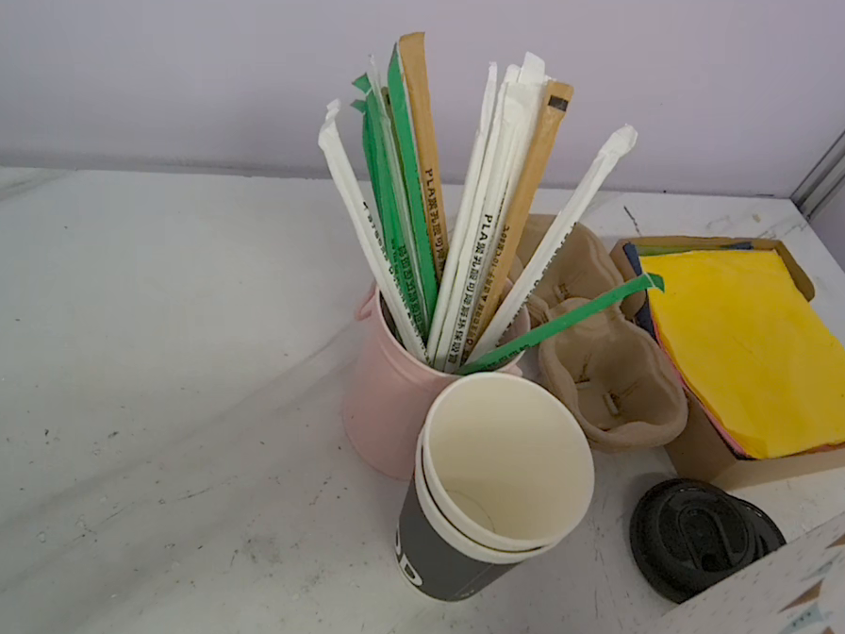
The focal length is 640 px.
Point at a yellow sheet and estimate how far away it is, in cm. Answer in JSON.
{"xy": [771, 375], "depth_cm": 52.6}
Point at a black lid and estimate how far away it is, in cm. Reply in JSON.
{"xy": [703, 532], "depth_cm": 44.2}
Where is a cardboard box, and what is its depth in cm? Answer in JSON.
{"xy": [703, 457], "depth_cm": 47.8}
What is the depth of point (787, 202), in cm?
80.8
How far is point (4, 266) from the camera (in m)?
0.425
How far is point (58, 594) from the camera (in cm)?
33.1
